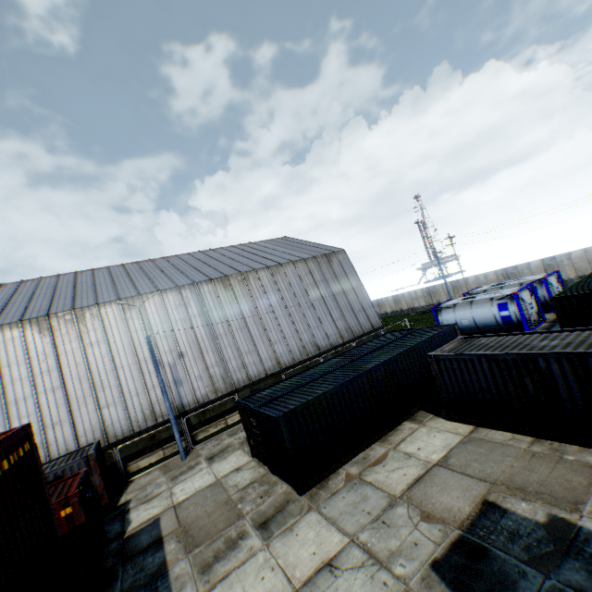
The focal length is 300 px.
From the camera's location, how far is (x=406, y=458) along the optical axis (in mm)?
11203

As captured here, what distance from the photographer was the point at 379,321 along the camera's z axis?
32.1 metres

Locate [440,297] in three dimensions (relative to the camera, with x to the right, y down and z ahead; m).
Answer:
(21.73, 0.21, 44.44)

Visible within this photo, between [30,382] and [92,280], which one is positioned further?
[92,280]

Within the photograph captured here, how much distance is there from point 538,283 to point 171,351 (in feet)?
98.3

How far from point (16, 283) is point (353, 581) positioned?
118 feet

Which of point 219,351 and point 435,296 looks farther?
point 435,296

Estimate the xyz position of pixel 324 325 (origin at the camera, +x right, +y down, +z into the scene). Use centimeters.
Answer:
(277, 286, 2909)

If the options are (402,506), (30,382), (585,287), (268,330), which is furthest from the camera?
(268,330)

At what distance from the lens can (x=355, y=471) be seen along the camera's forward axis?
1141cm

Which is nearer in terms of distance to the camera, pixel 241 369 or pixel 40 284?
pixel 241 369

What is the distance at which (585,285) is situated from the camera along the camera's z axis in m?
16.9

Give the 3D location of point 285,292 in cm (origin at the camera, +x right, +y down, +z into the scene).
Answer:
(-104, -32, 2881)

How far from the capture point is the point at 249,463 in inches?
581

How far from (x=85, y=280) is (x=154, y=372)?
525 inches

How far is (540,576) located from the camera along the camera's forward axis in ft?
19.7

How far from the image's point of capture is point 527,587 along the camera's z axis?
5883 mm

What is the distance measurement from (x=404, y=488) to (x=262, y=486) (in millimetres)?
5934

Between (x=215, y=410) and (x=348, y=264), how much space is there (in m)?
20.6

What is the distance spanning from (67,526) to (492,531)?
1285cm

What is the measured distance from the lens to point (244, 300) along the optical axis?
87.8 ft

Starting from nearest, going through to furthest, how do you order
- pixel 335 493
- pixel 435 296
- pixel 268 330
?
pixel 335 493, pixel 268 330, pixel 435 296

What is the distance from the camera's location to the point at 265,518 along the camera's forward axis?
34.0 ft
